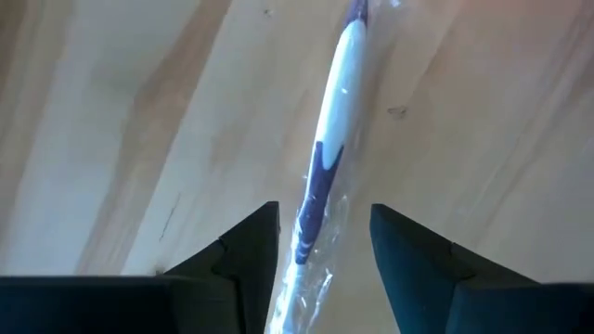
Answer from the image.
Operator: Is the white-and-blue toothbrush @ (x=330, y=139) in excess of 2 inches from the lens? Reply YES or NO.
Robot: YES
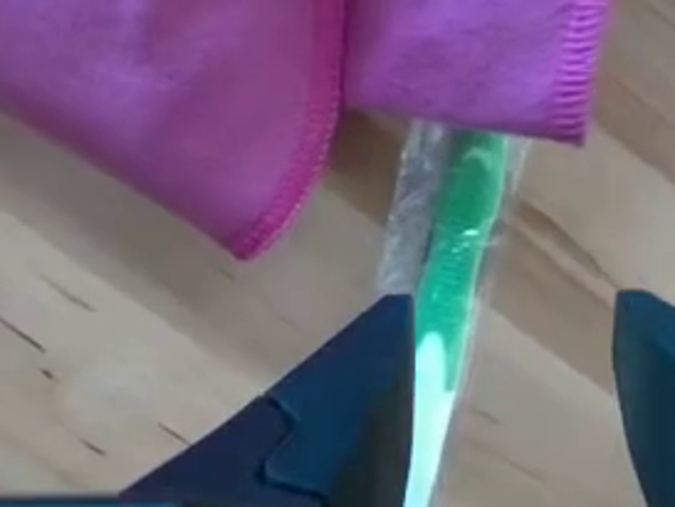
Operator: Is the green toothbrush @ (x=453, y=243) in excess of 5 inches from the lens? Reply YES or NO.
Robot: YES
